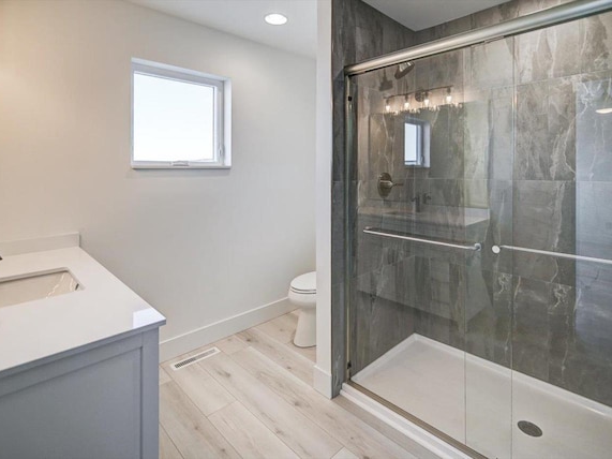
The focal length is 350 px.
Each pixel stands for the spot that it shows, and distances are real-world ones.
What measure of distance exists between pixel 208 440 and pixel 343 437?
2.14 feet

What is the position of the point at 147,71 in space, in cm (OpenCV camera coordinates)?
(-102, -102, 228)

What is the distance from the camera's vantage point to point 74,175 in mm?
1977

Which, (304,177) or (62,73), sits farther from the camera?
(304,177)

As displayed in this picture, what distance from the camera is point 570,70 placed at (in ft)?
5.87

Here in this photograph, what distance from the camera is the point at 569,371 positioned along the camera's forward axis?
189cm

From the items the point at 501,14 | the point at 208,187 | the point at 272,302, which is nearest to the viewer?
the point at 501,14

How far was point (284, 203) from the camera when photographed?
10.1ft

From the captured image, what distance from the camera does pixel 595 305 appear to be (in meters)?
1.75

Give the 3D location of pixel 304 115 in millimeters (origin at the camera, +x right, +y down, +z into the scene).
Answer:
(-8, -1022, 3139)

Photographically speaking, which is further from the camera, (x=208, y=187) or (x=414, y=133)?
(x=208, y=187)

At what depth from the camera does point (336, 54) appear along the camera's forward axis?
186 cm

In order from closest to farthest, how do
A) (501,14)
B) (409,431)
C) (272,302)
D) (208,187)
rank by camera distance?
(409,431), (501,14), (208,187), (272,302)

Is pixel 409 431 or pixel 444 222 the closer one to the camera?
pixel 409 431

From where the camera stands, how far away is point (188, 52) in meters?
2.36

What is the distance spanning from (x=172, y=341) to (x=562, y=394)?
239 centimetres

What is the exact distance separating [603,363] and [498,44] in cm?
179

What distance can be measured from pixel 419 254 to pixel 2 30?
253cm

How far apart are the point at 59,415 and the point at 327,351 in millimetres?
1367

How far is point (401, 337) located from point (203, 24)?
2.52 m

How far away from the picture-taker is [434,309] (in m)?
2.31

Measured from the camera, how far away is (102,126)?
2054mm

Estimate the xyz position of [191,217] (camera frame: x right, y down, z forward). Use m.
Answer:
(-0.81, -0.09, 2.49)
